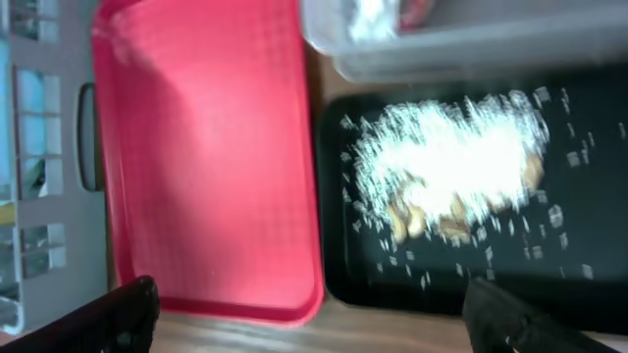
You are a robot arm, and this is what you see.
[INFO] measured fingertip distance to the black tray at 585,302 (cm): 27.0
